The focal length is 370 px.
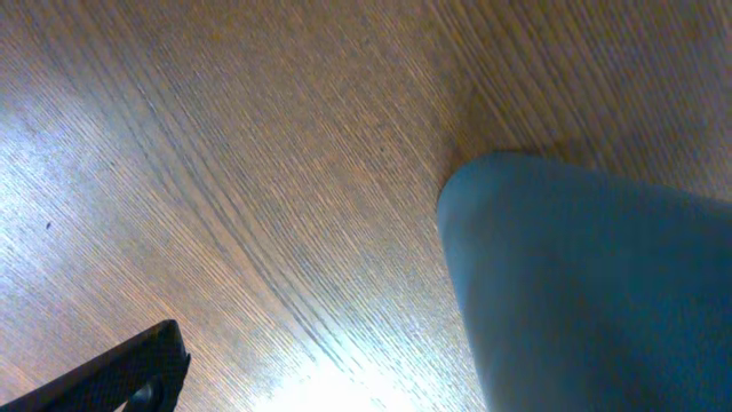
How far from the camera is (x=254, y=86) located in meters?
0.19

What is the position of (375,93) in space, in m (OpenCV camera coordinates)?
(0.004, -0.058, 0.189)

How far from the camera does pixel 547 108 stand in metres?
0.19

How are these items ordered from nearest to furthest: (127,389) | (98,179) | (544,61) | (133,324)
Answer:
(127,389) → (544,61) → (98,179) → (133,324)

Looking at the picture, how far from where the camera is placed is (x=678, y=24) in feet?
0.58

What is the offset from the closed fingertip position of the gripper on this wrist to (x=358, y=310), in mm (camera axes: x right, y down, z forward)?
(-4, 30, 132)

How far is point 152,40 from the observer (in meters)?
0.18

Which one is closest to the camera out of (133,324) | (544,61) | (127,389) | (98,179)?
(127,389)

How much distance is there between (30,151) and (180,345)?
0.19m

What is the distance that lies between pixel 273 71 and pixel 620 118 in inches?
7.05

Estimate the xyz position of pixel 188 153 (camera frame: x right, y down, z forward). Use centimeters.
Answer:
(-9.8, -2.9, 20.2)

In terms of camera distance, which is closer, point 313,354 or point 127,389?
point 127,389

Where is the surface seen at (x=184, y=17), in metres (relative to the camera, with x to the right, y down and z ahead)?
(-0.090, -0.093, 0.182)

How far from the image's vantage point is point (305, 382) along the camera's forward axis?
0.24 metres

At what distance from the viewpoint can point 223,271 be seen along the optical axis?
0.22 metres

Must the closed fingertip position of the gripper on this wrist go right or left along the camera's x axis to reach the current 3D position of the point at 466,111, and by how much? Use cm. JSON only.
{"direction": "right", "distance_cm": 5.2}

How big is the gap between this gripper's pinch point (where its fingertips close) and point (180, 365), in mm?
47

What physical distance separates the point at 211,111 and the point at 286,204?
2.47 inches

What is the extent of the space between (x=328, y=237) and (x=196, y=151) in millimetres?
86

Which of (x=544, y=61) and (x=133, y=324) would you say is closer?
(x=544, y=61)

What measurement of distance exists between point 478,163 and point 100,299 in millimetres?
242

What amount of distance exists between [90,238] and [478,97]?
0.23 meters

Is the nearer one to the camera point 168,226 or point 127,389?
point 127,389

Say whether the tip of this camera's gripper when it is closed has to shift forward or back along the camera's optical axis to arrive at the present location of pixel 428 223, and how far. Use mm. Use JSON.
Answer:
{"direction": "forward", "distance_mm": 114}

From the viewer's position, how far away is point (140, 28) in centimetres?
18.4

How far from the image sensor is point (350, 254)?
0.709 ft

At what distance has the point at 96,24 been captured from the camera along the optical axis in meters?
0.18
